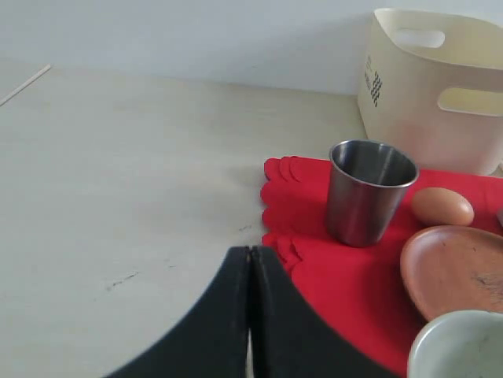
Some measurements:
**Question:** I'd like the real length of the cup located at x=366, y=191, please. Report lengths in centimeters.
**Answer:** 10.1 cm

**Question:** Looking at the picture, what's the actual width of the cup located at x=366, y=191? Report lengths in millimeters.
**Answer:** 65 mm

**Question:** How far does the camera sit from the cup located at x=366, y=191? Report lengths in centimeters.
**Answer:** 31.9 cm

